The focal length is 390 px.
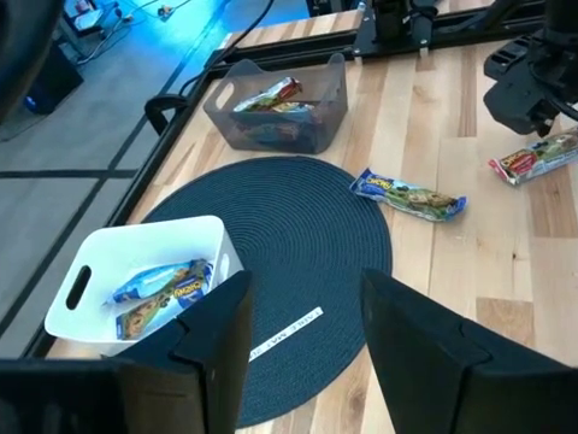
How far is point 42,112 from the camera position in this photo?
3063mm

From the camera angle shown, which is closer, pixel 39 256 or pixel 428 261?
pixel 428 261

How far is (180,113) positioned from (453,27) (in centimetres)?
49.7

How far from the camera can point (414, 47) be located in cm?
64.3

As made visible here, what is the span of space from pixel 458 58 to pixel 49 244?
6.809ft

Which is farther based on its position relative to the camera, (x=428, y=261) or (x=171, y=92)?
(x=171, y=92)

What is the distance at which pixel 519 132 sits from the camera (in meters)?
0.370

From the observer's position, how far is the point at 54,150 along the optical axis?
8.609ft

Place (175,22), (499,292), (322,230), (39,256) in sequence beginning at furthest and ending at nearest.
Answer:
(175,22)
(39,256)
(322,230)
(499,292)

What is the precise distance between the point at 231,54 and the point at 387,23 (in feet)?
1.085

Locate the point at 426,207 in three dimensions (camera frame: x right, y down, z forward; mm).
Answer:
(154, -10, 442)

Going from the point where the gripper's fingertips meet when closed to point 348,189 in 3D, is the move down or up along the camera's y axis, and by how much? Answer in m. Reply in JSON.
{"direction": "up", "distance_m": 0.055}

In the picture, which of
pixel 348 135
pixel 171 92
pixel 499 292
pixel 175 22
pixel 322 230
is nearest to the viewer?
pixel 499 292

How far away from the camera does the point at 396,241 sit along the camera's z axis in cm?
44.5

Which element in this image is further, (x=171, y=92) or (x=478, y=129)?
(x=171, y=92)

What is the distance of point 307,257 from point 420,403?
0.393 meters

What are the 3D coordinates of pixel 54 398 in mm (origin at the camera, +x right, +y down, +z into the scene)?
(-21, 17, 34)

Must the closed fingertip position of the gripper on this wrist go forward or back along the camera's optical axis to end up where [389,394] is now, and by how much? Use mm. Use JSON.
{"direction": "back", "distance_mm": 23}

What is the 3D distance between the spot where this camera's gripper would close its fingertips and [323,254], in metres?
0.353

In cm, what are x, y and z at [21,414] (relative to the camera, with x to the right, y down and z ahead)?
(-2.5, 1.8, 3.5)

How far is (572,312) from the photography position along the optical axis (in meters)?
0.349

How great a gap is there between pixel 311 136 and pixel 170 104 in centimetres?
33.5

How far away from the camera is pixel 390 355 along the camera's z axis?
85 mm

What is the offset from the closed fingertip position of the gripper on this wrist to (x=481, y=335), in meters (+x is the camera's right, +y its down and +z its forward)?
(0.028, 0.001, -0.041)

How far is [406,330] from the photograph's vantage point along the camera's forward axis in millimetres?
77

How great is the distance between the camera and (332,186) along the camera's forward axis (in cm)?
52.6

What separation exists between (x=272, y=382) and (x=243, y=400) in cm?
3.3
